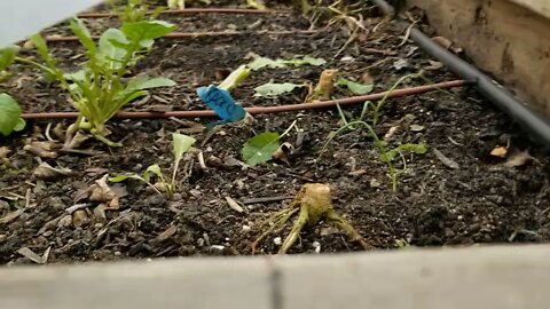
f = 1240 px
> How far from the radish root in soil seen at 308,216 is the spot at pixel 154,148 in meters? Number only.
0.32
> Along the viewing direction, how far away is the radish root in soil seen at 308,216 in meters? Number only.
1.51
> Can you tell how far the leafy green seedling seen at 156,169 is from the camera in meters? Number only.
1.60
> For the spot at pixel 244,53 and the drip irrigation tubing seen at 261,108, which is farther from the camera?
spot at pixel 244,53
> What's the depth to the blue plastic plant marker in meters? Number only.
1.77
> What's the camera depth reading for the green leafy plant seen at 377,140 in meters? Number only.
1.65
